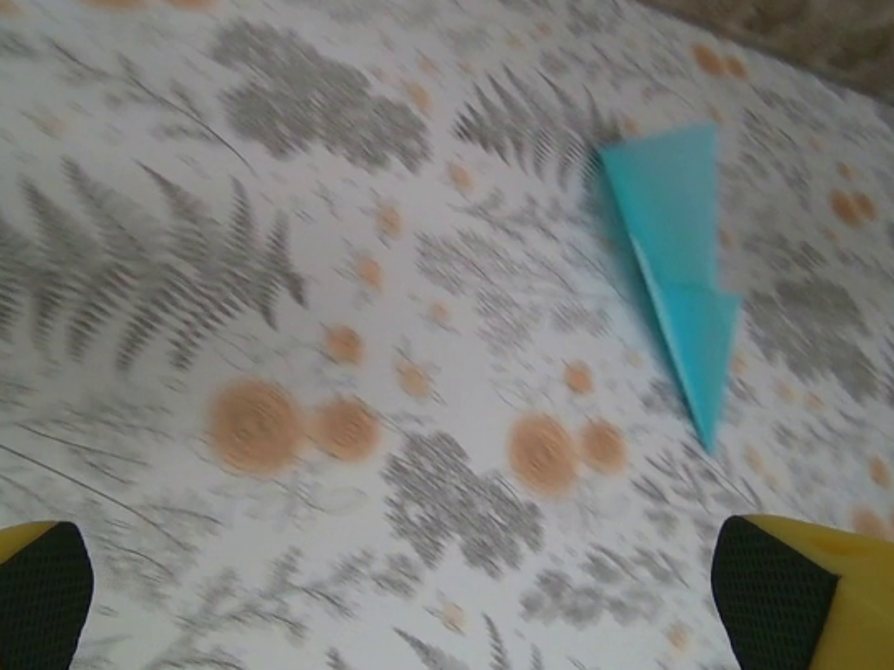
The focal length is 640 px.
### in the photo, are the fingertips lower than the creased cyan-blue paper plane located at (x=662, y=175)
yes

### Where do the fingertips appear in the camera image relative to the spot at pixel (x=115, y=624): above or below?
above

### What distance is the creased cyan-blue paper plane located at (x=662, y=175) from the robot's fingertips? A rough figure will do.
15 inches

